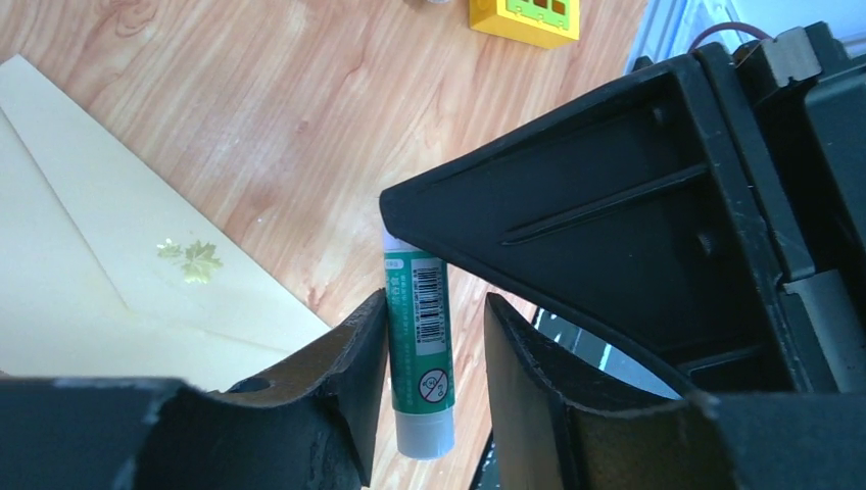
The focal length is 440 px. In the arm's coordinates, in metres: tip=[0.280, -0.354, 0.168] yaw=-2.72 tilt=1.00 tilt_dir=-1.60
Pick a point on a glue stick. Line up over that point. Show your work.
Glue stick: pixel (416, 271)
Spot straight below the gripper: (436, 300)
Error right in the image ≈ -0.018 m
Error up in the image ≈ 0.012 m
Image right, in the arm's axes = (cos(yaw), sin(yaw)) = (cos(-2.72), sin(-2.72)) = (-0.912, -0.409)
Image up, in the arm's axes = (-sin(yaw), cos(yaw)) = (0.409, -0.912)
Move = error right × image right + error up × image up = -0.018 × (-0.912, -0.409) + 0.012 × (0.409, -0.912) = (0.021, -0.004) m
Goal = tip + move = (0.280, -0.354) + (0.021, -0.004) = (0.301, -0.358) m
Length of the move = √(0.021² + (-0.004)²) = 0.021 m
Lined up already (within 0.02 m)? 0.021 ≥ 0.02, so no
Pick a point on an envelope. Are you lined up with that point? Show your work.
Envelope: pixel (136, 298)
Spot straight below the gripper: (436, 300)
Error right in the image ≈ -0.085 m
Error up in the image ≈ -0.012 m
Image right, in the arm's axes = (cos(yaw), sin(yaw)) = (cos(-2.72), sin(-2.72)) = (-0.912, -0.409)
Image up, in the arm's axes = (-sin(yaw), cos(yaw)) = (0.409, -0.912)
Move = error right × image right + error up × image up = -0.085 × (-0.912, -0.409) + (-0.012) × (0.409, -0.912) = (0.073, 0.046) m
Goal = tip + move = (0.280, -0.354) + (0.073, 0.046) = (0.353, -0.308) m
Length of the move = √(0.073² + 0.046²) = 0.086 m
Lined up (within 0.02 m)? 0.086 ≥ 0.02, so no
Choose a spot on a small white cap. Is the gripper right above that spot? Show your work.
Small white cap: pixel (425, 431)
Spot straight below the gripper: (436, 300)
Error right in the image ≈ -0.015 m
Error up in the image ≈ -0.035 m
Image right, in the arm's axes = (cos(yaw), sin(yaw)) = (cos(-2.72), sin(-2.72)) = (-0.912, -0.409)
Image up, in the arm's axes = (-sin(yaw), cos(yaw)) = (0.409, -0.912)
Move = error right × image right + error up × image up = -0.015 × (-0.912, -0.409) + (-0.035) × (0.409, -0.912) = (-0.001, 0.038) m
Goal = tip + move = (0.280, -0.354) + (-0.001, 0.038) = (0.279, -0.316) m
Length of the move = √((-0.001)² + 0.038²) = 0.038 m
Lined up (within 0.02 m)? 0.038 ≥ 0.02, so no
